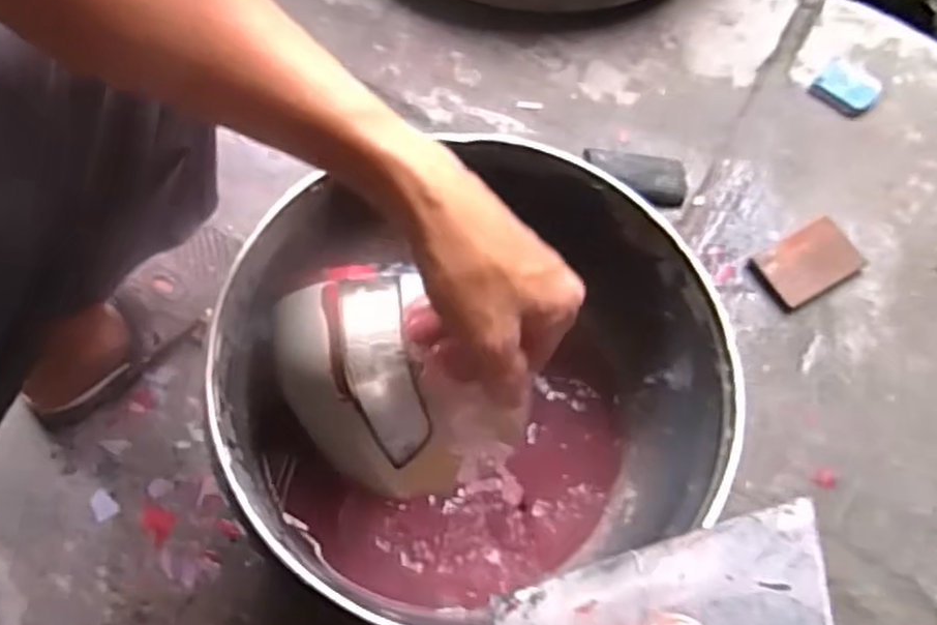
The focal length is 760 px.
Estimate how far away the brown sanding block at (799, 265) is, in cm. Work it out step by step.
Edges: (765, 290), (849, 240)
Actual size ≈ 11.2 cm
Apparent size = √((849 − 765)² + (290 − 240)²) = 98 px
Depth = focal length × actual size ÷ apparent size = 760 × 11.2 ÷ 98 = 86.9 cm
